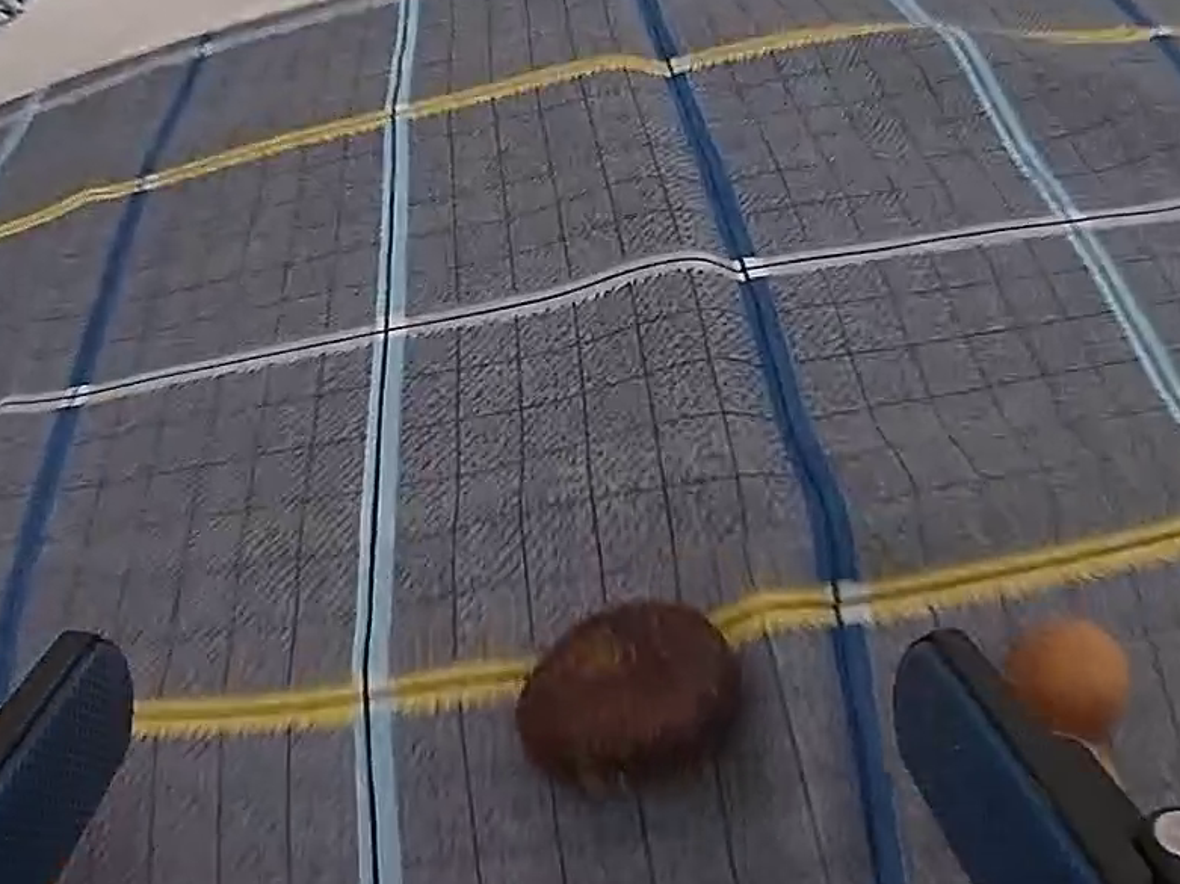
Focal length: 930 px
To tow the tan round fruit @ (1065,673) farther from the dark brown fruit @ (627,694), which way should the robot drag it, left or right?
right
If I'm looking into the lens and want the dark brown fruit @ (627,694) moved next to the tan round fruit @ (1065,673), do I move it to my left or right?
left
